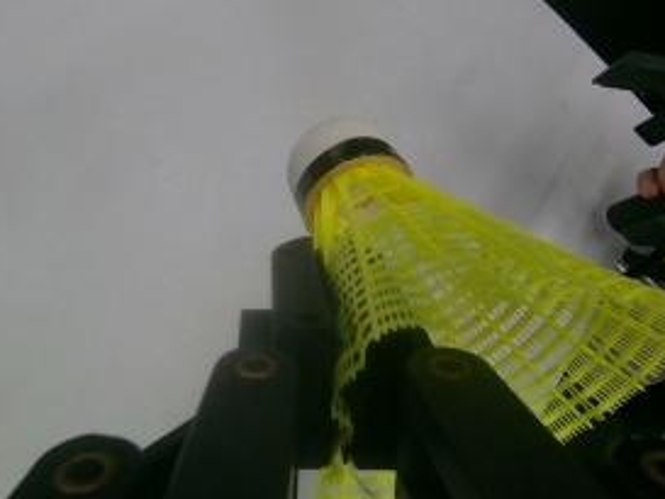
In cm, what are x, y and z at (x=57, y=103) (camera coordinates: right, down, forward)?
(-15.6, -8.3, 28.2)

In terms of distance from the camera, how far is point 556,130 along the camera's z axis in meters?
0.458

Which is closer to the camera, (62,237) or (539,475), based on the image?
(539,475)

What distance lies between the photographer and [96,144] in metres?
0.285

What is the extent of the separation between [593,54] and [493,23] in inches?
4.37

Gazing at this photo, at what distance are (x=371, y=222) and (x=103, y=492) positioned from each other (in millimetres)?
63

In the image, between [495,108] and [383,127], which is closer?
[383,127]

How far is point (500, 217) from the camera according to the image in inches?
15.90

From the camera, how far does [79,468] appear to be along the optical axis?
2.27 inches

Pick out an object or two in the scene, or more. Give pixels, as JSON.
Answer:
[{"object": "yellow mesh shuttlecock", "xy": [471, 288]}]

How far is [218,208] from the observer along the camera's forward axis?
30.7cm

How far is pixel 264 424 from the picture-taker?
0.062 meters

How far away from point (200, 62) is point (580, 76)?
13.47 inches

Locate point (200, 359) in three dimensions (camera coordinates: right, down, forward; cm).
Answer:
(-7.1, 5.9, 27.8)

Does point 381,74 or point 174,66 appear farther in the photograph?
point 381,74

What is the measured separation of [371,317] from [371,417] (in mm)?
15

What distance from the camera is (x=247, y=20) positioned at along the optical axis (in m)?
0.356

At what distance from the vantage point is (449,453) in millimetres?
62
